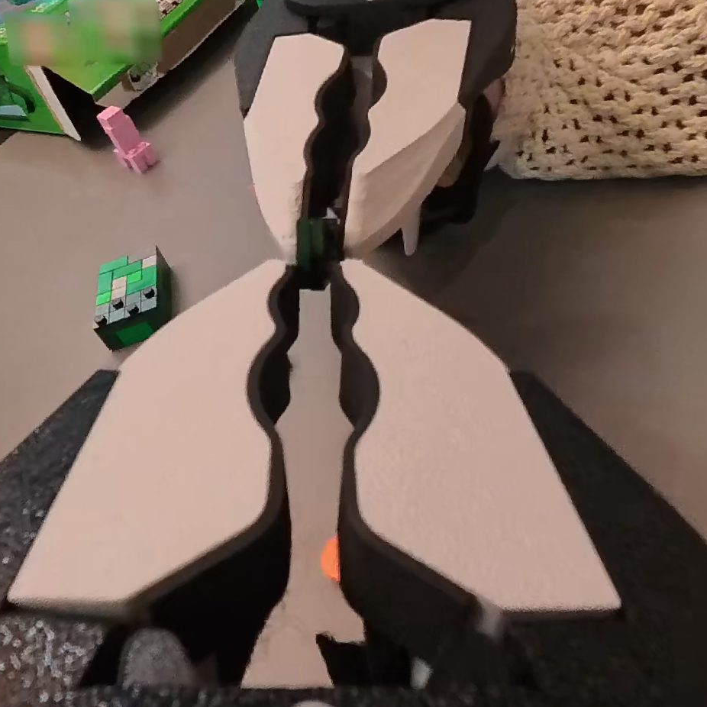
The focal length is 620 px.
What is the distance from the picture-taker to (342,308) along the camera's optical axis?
0.116 m

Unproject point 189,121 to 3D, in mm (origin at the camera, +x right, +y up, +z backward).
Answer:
(-117, 166, -417)

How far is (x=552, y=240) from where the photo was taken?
265 mm

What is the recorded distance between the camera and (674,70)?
0.798 feet

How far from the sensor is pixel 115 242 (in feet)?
1.136

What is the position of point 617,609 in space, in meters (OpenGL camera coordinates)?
(0.027, -0.026, -0.068)

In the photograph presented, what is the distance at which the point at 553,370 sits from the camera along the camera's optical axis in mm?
226

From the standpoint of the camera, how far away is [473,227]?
0.922 ft

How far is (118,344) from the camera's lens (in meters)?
0.284

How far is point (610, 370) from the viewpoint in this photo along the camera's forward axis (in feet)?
0.726

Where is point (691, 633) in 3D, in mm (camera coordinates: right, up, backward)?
(33, -27, -66)

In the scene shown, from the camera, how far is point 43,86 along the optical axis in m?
0.400
